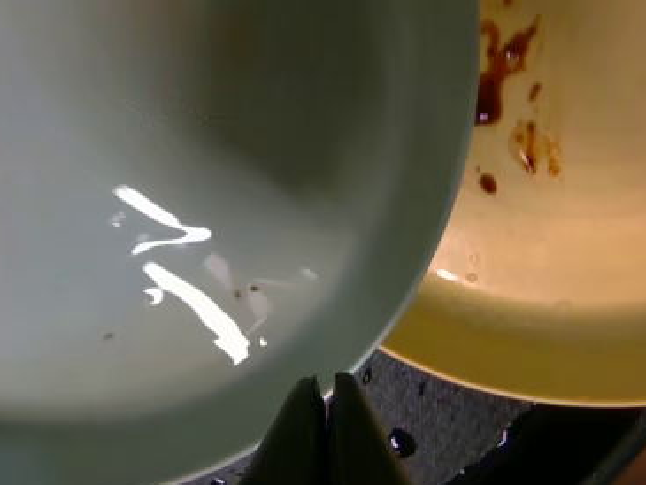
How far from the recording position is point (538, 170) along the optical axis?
0.136 m

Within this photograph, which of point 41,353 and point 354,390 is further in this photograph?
point 41,353

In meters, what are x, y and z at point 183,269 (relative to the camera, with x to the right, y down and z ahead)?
(-0.033, 0.006, 0.135)

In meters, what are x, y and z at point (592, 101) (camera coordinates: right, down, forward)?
(0.061, -0.032, 0.129)

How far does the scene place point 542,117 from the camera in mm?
131

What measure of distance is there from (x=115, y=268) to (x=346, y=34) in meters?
0.075

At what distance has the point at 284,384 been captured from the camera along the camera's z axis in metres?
0.130

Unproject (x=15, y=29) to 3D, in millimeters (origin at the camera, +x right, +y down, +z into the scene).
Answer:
(-66, -45, 119)

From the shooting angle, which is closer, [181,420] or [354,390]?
[354,390]

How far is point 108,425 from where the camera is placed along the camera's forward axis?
14.2cm

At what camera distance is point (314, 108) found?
12.3cm

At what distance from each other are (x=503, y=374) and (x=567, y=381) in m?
0.015

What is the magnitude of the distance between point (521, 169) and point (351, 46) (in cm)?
5.1

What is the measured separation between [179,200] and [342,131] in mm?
41

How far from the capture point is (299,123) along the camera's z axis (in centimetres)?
12.5

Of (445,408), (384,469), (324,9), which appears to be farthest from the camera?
(445,408)

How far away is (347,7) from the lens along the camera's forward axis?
0.115 meters

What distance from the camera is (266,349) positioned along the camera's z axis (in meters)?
0.135

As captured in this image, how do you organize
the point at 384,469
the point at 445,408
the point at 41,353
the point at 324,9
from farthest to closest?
the point at 445,408
the point at 41,353
the point at 324,9
the point at 384,469

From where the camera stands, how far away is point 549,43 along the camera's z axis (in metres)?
0.125

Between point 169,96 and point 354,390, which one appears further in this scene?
point 169,96

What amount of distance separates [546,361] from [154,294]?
0.321ft

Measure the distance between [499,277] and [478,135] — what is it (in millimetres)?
38
